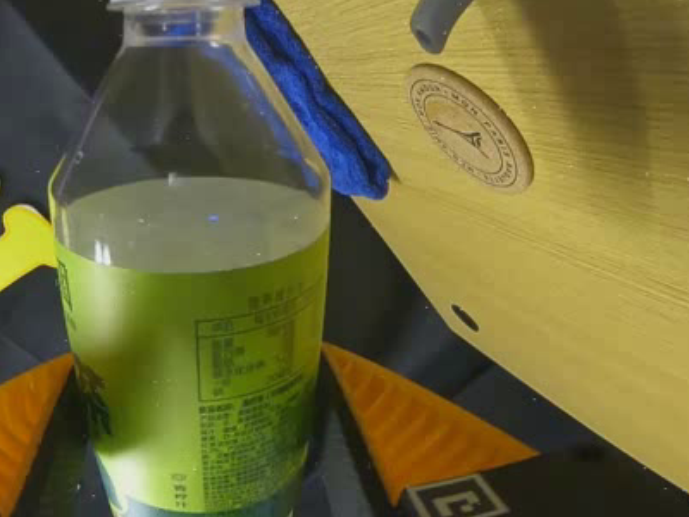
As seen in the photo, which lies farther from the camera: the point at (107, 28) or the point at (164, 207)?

point at (107, 28)

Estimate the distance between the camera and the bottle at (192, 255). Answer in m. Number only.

0.091

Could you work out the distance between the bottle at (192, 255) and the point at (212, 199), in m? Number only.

0.012

